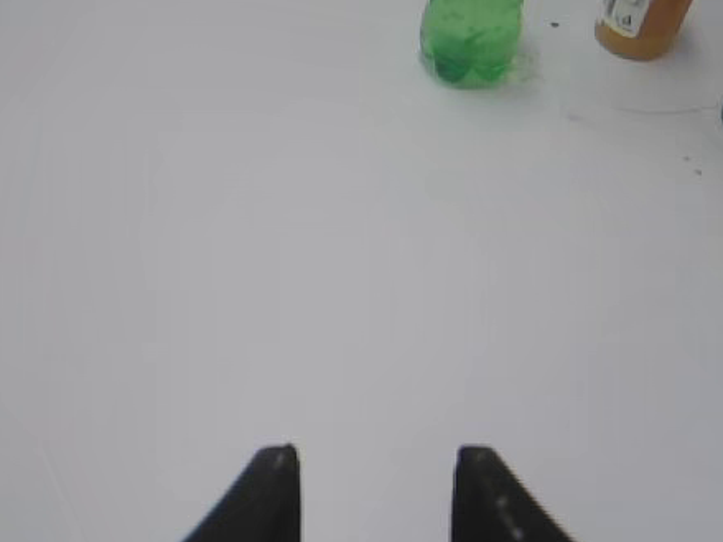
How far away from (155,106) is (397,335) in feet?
0.656

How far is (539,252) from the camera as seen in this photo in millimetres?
402

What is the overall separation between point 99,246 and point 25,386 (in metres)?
0.080

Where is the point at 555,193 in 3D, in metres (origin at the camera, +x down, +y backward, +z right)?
(-0.041, -0.431, 0.103)

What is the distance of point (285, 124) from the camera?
17.82 inches

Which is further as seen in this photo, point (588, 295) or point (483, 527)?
point (588, 295)

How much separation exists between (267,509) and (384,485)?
22.6 cm

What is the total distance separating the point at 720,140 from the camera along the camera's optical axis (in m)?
0.468

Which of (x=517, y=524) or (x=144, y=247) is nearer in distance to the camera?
(x=517, y=524)

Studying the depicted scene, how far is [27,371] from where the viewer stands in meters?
0.335

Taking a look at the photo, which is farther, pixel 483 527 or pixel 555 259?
pixel 555 259

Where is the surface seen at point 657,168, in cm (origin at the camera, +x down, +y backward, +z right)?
(-5.6, -45.0, 16.4)

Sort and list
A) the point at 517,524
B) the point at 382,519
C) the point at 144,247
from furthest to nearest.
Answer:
1. the point at 144,247
2. the point at 382,519
3. the point at 517,524

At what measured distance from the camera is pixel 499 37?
17.85 inches

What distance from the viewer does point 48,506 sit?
0.977 ft

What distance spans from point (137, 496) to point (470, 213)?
0.214 metres

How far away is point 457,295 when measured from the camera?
38.0cm

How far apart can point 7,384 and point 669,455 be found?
0.272 m

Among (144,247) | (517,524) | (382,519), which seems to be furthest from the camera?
(144,247)

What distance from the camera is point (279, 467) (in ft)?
0.353

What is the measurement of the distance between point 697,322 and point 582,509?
12.0 centimetres

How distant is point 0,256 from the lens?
0.374 m

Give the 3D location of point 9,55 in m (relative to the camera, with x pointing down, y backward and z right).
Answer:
(-0.124, -0.472, -0.202)
